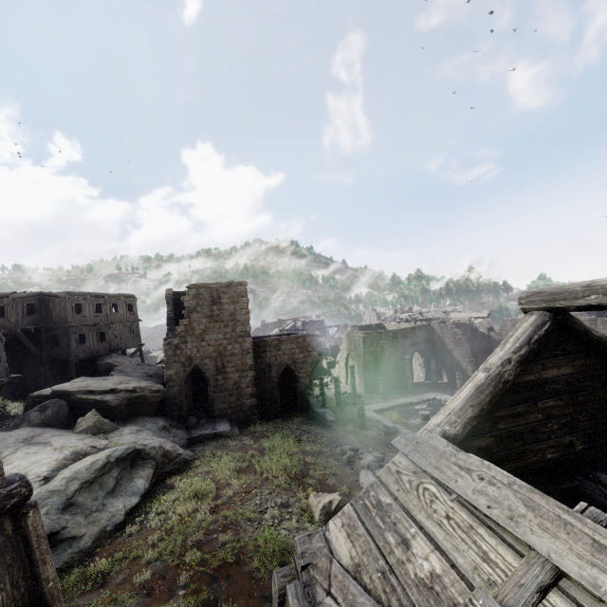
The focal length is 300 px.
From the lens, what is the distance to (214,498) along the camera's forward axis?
11.8m

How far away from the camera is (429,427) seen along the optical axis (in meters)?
4.19

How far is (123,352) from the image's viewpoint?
116 ft

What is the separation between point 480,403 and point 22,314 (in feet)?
107

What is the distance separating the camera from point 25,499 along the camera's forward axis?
524 centimetres

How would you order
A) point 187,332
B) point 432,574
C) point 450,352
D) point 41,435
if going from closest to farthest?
1. point 432,574
2. point 41,435
3. point 187,332
4. point 450,352

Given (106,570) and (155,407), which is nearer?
(106,570)

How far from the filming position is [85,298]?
28.1 metres

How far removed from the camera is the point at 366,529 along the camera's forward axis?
11.0 ft

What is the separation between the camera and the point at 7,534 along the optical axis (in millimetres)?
4945

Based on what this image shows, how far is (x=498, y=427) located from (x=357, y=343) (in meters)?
30.9

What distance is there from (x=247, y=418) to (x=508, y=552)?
21.6m

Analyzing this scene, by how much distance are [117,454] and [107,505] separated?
2151 millimetres

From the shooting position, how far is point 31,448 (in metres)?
13.3

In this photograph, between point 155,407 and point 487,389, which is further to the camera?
point 155,407

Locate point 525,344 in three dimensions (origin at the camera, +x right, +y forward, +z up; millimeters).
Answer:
(3315, 4523, -615)

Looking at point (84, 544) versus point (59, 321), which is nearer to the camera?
point (84, 544)

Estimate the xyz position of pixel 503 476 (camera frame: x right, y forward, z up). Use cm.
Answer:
(186, 282, -161)

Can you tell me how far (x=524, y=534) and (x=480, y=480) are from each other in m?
0.58

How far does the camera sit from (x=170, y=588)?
24.8 feet

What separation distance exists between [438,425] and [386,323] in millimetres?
43579

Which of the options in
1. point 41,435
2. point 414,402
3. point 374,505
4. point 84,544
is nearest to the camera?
point 374,505

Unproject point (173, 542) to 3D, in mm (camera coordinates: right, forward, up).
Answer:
(-3901, 9078, -7163)
